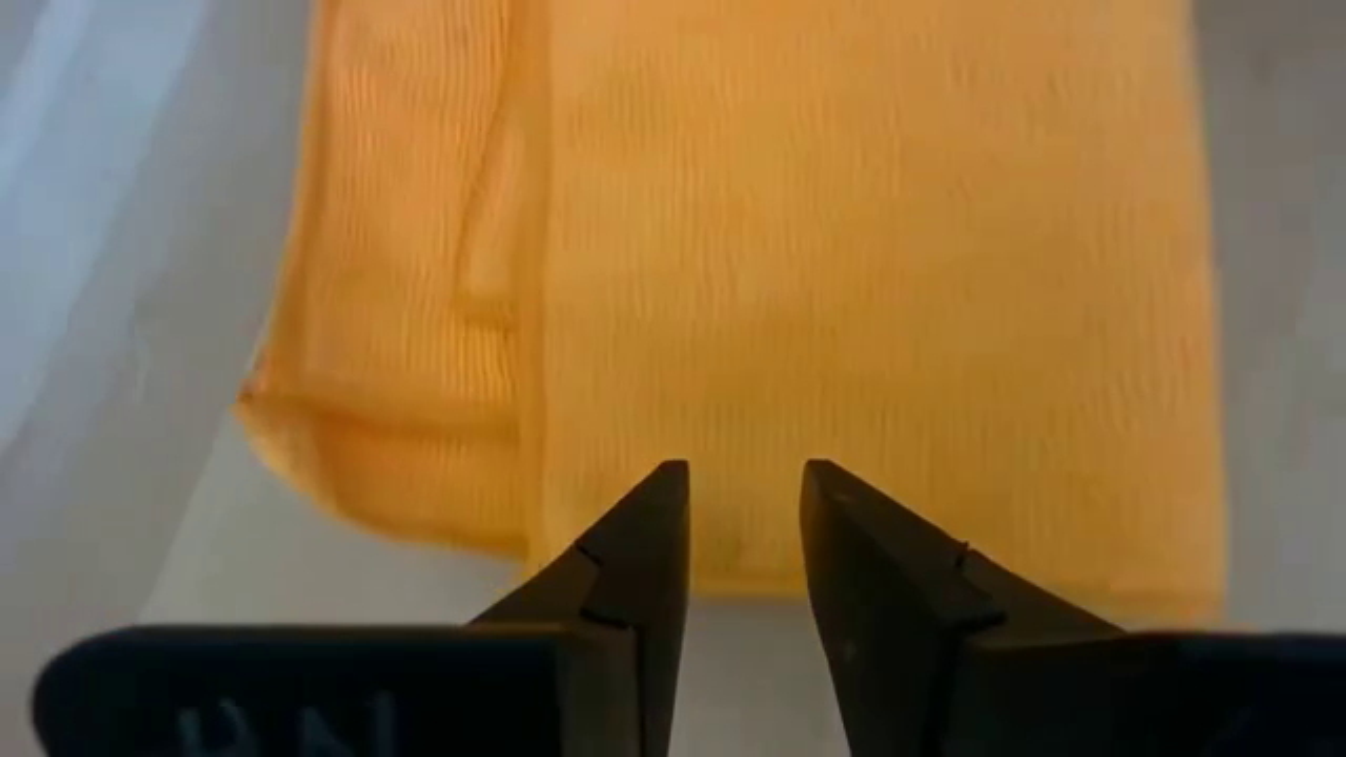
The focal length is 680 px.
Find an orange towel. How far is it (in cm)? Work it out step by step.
Location: (753, 234)
Edge pixels: (276, 310), (1210, 310)
Size in the image = 1210 − 276 = 934 px
Physical size ≈ 16.9 cm
Distance = focal length × physical size / size in the image = 680 × 16.9 / 934 = 12.3 cm
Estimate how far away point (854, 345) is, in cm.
11.8
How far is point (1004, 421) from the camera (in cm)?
11.3
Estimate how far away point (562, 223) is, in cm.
12.7
